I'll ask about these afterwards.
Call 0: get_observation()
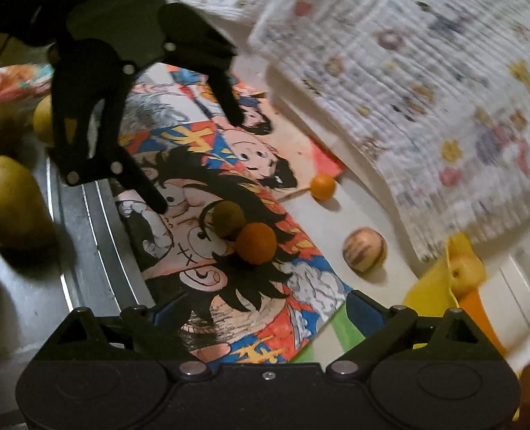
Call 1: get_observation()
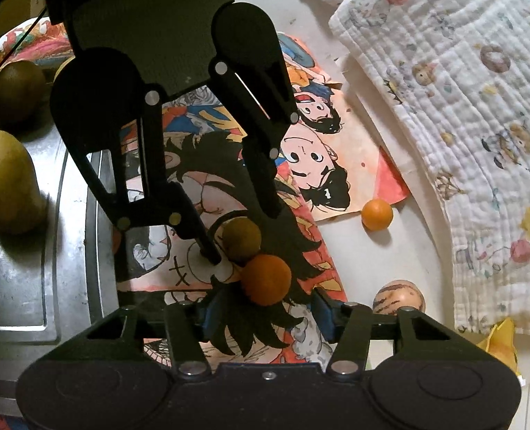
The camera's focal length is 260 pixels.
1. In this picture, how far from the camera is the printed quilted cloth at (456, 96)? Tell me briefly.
I'd say 19.4 cm.
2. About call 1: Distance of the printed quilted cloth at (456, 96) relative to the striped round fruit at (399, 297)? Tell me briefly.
Close to 21.5 cm.
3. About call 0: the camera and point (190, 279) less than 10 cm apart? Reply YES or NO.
NO
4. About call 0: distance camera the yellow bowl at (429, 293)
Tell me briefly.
19.9 cm or so.
